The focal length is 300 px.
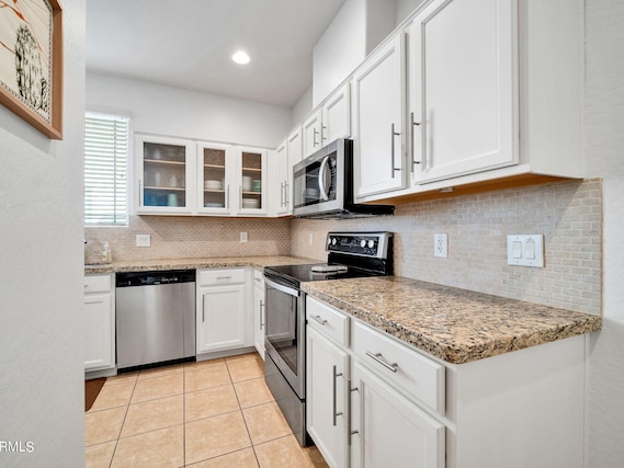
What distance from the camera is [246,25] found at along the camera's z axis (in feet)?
6.91

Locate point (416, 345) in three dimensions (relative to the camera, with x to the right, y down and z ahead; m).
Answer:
(0.28, 0.31, 0.81)

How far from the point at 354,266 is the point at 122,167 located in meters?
2.45

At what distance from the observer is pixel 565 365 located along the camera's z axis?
910 millimetres

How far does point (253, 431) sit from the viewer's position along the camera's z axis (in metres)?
1.73

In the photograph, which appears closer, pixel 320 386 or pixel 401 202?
pixel 320 386

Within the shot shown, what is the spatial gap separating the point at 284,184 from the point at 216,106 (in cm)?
120

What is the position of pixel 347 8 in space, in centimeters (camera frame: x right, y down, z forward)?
(22, -144, 189)

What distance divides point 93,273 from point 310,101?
2.50m

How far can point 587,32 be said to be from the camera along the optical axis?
967mm

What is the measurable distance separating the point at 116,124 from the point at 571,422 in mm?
3685

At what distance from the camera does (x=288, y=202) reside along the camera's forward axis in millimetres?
2742

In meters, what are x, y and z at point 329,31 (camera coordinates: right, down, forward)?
(0.12, -1.44, 2.10)

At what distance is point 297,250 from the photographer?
3354mm

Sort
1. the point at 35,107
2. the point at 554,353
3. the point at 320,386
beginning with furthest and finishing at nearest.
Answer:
the point at 320,386, the point at 554,353, the point at 35,107

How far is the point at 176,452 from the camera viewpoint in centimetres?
156

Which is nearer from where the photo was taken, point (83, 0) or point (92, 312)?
point (83, 0)

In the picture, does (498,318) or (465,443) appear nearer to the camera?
(465,443)

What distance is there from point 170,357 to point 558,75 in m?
2.97

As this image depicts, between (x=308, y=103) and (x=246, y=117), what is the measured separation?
728 mm

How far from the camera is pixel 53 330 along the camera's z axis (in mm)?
737

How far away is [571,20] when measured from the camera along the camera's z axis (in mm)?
948

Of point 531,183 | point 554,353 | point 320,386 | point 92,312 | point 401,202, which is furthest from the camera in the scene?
point 92,312
